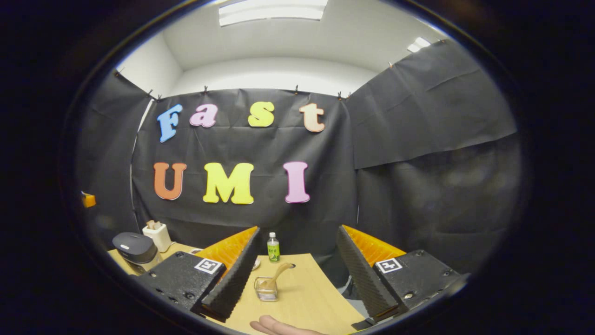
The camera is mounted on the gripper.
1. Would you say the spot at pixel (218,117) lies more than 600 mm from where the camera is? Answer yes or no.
Yes.
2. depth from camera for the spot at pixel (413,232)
Around 529 mm.
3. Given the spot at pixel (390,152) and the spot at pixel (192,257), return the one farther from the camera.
The spot at pixel (390,152).
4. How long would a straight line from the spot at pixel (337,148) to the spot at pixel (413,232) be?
Around 798 mm.
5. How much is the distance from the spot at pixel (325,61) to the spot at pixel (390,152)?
Around 2008 mm.
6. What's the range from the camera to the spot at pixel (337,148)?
Around 1040 mm.
